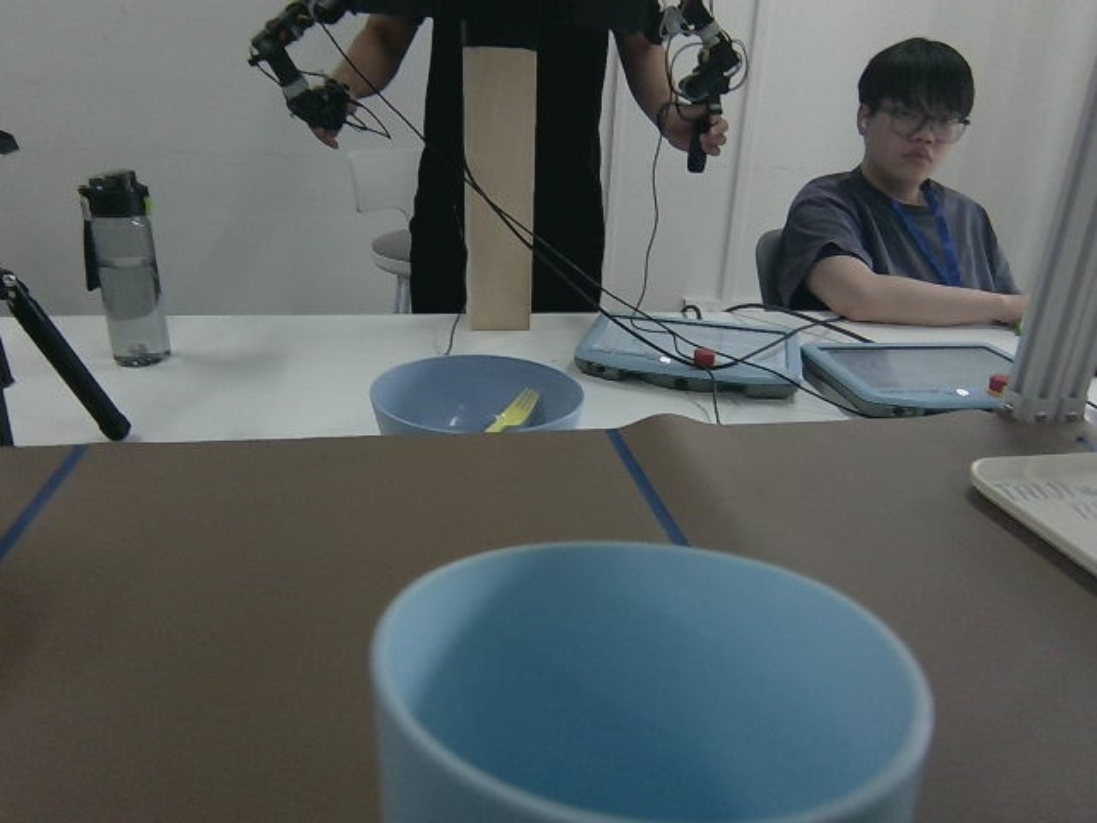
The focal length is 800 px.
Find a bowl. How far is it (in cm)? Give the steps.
Pixel: (455, 393)
Edge pixels: (371, 394), (583, 394)
Size in the image = 583 - 371 = 212 px
Actual size: about 19.5 cm
Distance = focal length * actual size / size in the image = 800 * 19.5 / 212 = 73.6 cm
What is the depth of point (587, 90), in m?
1.333
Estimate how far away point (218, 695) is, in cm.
36.2
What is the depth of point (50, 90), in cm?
202.6
